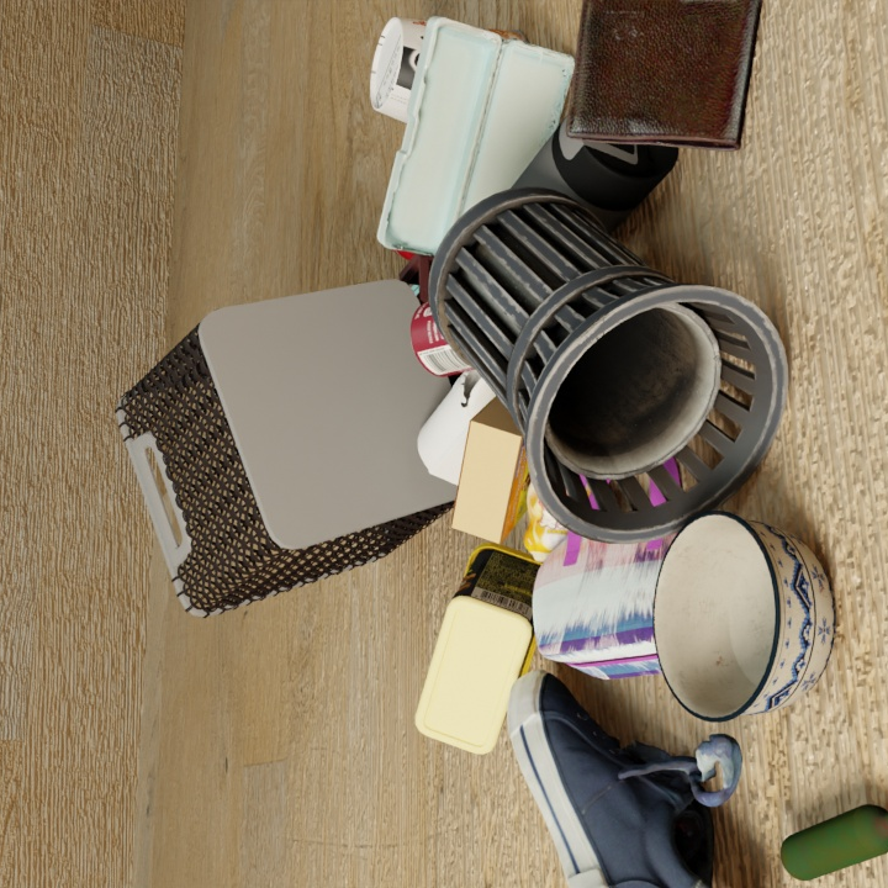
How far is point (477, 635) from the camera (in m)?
0.84
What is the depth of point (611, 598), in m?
0.73
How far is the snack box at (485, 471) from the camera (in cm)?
86.3
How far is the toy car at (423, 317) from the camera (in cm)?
111.9
